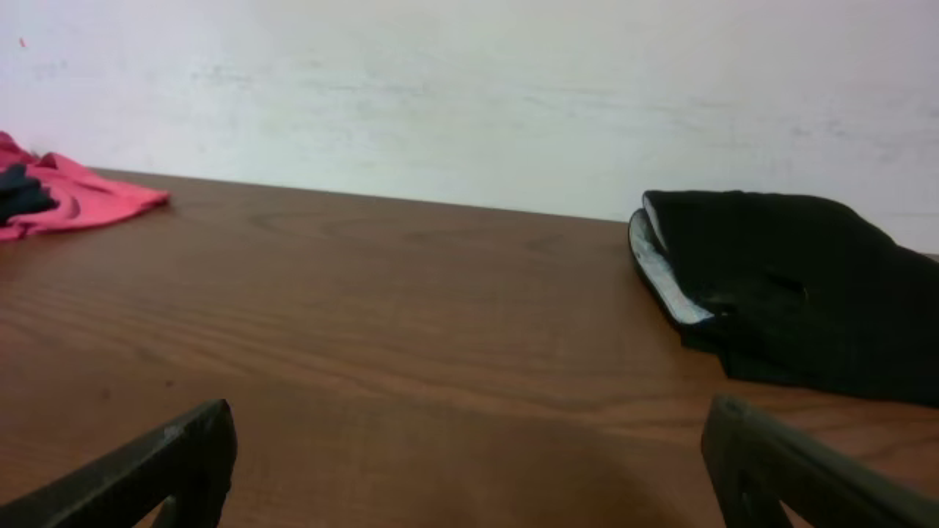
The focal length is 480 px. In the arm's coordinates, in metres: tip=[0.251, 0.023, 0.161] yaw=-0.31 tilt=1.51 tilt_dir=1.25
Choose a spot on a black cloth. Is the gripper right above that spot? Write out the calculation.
Black cloth: pixel (819, 295)
Spot straight below the gripper: below the picture
Offset right in the picture ~ 0.303 m
Offset up in the picture ~ 0.274 m
Picture right, in the arm's axes = (cos(yaw), sin(yaw)) = (cos(-0.31), sin(-0.31)) = (0.952, -0.305)
Picture up, in the arm's axes = (-sin(yaw), cos(yaw)) = (0.305, 0.952)
Move = offset right * picture right + offset up * picture up = 0.303 * (0.952, -0.305) + 0.274 * (0.305, 0.952) = (0.372, 0.168) m
New position = tip + move = (0.251, 0.023) + (0.372, 0.168) = (0.623, 0.191) m
Length of the move = sqrt(0.372**2 + 0.168**2) = 0.408 m
Lined up (within 0.02 m)? 0.408 >= 0.02, so no
